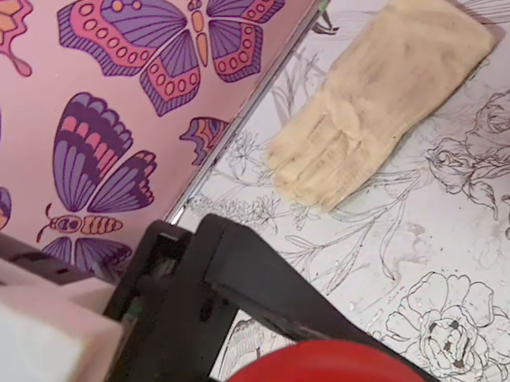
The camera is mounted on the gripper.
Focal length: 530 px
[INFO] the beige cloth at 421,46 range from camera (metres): 0.524
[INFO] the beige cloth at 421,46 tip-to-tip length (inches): 9.5
